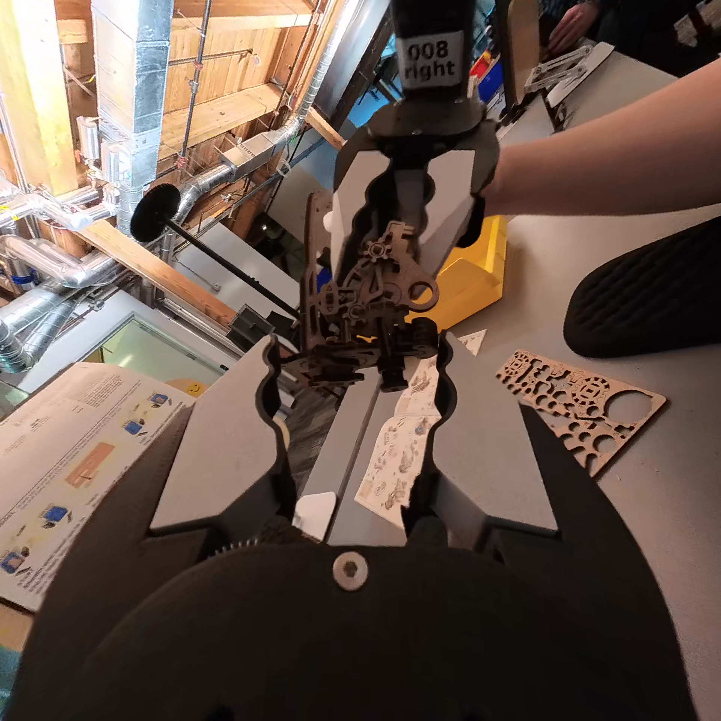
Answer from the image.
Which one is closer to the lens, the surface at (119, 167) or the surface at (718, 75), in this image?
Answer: I'd say the surface at (718, 75).
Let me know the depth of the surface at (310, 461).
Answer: 2.727 metres or so.
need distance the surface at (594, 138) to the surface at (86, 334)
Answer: About 4.594 metres, straight-line.
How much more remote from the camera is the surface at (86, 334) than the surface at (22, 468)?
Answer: 3.039 metres behind.
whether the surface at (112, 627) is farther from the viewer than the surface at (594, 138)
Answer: Nope
